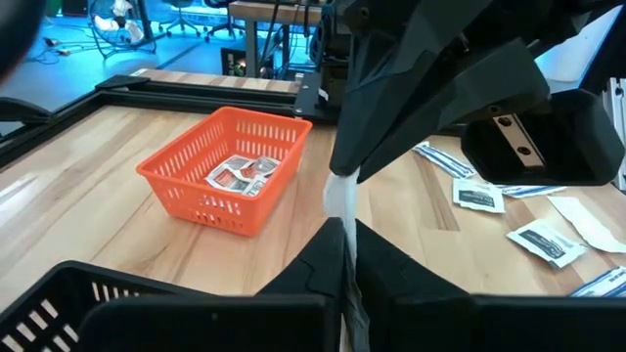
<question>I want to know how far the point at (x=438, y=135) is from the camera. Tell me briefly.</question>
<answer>19.6 in or so.</answer>
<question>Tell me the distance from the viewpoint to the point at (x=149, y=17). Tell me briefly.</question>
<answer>146.8 in.</answer>
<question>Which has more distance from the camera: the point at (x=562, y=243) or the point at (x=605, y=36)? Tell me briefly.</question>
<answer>The point at (x=605, y=36) is further.</answer>
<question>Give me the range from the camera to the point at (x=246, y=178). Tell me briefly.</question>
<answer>The camera is 13.8 in from the point at (x=246, y=178).</answer>
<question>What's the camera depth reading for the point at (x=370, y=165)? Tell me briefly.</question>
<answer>The depth is 4.9 in.</answer>
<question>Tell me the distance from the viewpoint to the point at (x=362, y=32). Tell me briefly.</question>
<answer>4.8 in from the camera.</answer>
